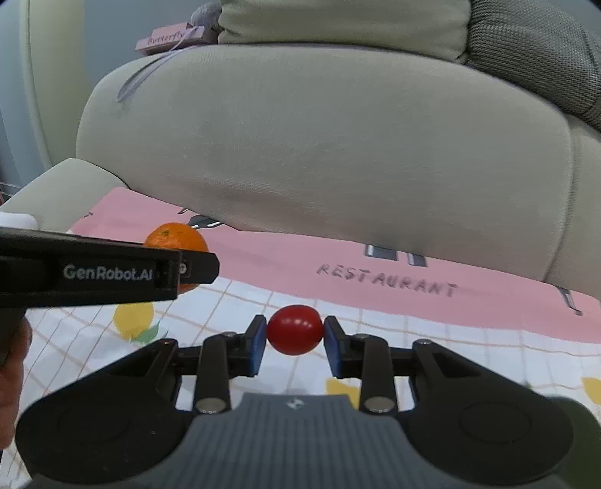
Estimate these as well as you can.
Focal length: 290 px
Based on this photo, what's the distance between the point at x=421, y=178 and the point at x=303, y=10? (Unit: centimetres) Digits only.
30.1
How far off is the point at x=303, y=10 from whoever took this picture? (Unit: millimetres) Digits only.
321
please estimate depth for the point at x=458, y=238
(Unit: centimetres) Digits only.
34.5
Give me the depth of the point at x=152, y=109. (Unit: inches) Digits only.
16.0
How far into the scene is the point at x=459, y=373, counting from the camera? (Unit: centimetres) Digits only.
6.9
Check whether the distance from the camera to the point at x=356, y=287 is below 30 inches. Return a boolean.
true
